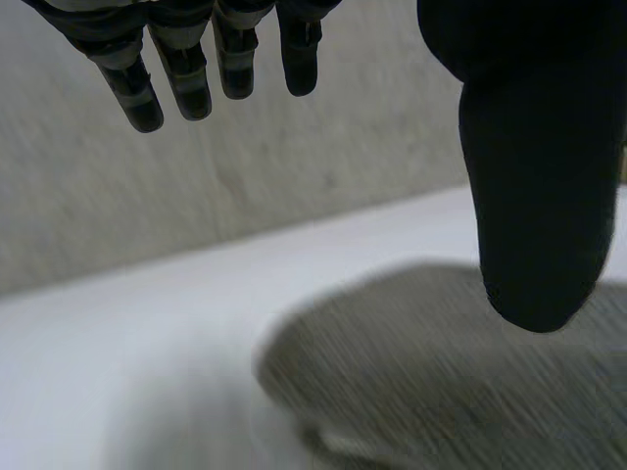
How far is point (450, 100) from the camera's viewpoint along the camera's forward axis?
0.747 m

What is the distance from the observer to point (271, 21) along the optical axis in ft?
1.983

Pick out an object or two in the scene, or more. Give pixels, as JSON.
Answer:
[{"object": "towel", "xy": [461, 371]}]

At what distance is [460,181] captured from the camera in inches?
32.16
